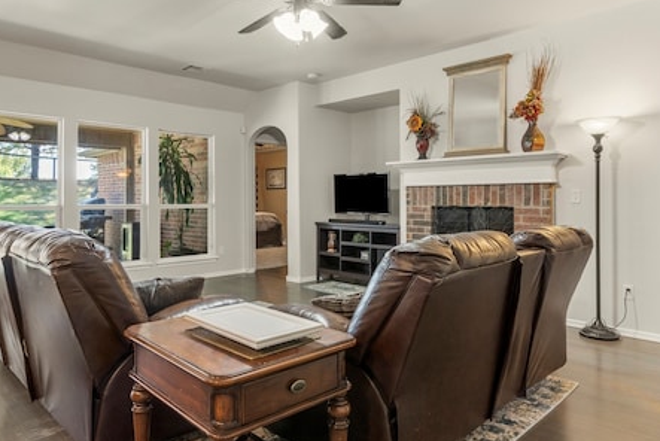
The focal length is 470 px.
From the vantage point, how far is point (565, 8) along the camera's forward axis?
13.2 ft

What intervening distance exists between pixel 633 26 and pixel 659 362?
2.67m

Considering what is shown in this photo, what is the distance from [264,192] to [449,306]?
1018 centimetres

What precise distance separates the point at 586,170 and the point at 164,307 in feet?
12.5

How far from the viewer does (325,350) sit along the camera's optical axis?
4.97 feet

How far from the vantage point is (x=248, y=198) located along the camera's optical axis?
23.3 feet

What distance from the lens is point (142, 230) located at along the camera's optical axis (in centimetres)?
615

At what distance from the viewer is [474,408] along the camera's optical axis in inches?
87.0

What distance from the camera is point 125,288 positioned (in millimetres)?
1856

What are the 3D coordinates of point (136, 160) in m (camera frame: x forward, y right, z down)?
(6.10, -2.63, -0.82)

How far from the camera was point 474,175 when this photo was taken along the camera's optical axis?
4896 millimetres

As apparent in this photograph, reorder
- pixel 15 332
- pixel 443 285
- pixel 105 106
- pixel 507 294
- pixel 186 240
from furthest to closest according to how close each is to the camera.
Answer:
pixel 186 240 > pixel 105 106 > pixel 15 332 > pixel 507 294 > pixel 443 285

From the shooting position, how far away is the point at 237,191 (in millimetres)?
7077

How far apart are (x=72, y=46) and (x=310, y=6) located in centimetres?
311

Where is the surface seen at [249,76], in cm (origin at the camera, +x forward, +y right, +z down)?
(606, -108, -192)

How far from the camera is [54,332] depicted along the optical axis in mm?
1989

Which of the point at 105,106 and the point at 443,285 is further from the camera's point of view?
the point at 105,106

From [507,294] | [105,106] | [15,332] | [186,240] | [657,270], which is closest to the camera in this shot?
[507,294]

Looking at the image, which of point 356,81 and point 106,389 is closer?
point 106,389

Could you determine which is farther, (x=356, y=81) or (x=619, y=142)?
(x=356, y=81)

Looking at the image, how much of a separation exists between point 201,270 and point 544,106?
4847 millimetres

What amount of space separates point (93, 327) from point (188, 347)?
0.56 meters

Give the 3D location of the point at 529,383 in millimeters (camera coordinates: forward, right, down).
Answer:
(2708, 1093, 894)
